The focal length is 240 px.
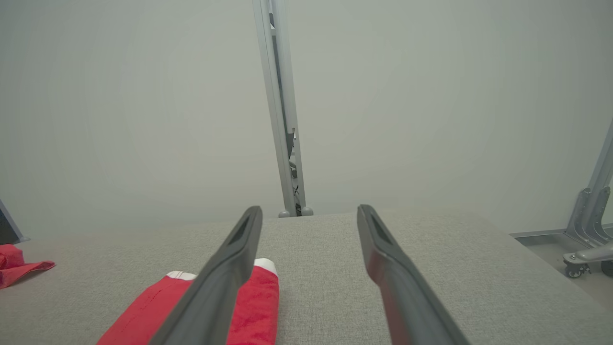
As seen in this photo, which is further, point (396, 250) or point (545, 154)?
point (545, 154)

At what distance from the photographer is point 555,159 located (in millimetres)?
692

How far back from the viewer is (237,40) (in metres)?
0.618

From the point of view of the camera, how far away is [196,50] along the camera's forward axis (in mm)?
626

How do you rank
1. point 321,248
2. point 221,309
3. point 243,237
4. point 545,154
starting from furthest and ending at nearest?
point 545,154, point 321,248, point 243,237, point 221,309

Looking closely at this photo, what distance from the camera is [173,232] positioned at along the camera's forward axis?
46.0 centimetres

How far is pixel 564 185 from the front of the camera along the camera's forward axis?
0.718m

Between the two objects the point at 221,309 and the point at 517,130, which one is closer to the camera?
the point at 221,309

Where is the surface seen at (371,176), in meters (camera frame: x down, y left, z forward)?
(0.012, -0.205, 0.742)

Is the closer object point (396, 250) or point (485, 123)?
point (396, 250)

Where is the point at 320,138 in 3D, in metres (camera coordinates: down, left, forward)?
(-0.102, -0.045, 0.711)

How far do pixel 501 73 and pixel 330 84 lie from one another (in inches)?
18.05

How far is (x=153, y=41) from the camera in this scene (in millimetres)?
618

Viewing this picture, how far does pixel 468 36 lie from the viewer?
59.7 centimetres

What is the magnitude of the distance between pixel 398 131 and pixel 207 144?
56.5 cm

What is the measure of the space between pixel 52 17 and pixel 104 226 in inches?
25.02

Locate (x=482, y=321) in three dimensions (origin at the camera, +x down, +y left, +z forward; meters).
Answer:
(0.144, -0.171, 0.225)

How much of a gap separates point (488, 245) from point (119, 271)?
54.5 cm

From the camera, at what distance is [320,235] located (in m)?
0.395

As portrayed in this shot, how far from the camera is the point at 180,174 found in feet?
2.427

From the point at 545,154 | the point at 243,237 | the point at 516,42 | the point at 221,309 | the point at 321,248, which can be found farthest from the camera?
the point at 545,154

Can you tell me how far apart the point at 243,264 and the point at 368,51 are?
67.4 centimetres

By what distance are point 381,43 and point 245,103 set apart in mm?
398
